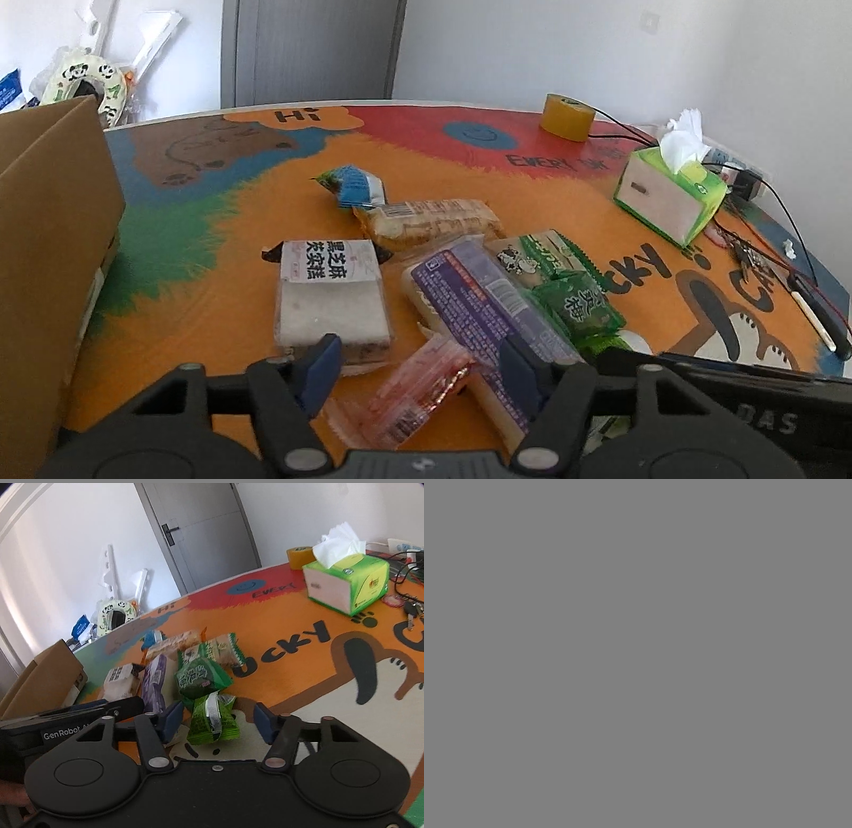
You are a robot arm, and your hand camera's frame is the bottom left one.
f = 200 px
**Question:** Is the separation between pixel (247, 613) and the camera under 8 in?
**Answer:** No

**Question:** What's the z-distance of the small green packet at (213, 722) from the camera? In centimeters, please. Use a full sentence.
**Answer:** From the lens, the small green packet at (213, 722) is about 14.0 cm away.

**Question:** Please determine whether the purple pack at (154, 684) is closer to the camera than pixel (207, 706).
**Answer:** No

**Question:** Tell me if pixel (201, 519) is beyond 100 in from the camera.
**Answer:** No

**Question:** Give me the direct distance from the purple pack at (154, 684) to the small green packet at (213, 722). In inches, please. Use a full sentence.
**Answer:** The distance of the purple pack at (154, 684) from the small green packet at (213, 722) is about 3.1 in.

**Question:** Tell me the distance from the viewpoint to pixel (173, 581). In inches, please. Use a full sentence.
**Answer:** The estimated depth of pixel (173, 581) from the camera is 71.3 in.

